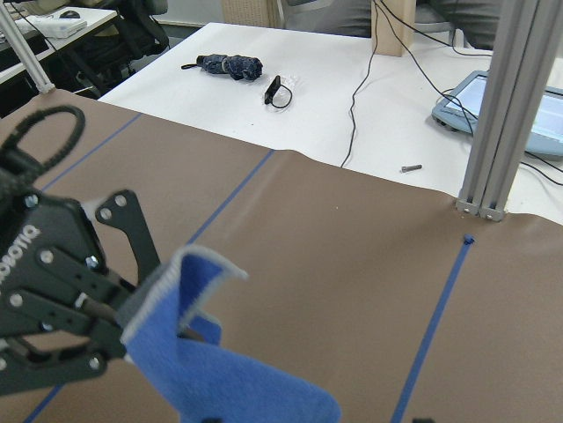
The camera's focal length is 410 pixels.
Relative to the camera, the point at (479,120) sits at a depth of 51.7 cm.
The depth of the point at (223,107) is 117.8 cm.
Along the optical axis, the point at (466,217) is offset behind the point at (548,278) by 9.0 cm.
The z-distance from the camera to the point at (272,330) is 55.3 cm.
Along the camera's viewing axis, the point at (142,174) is 84.1 cm out.
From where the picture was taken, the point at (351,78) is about 117.1 cm away.
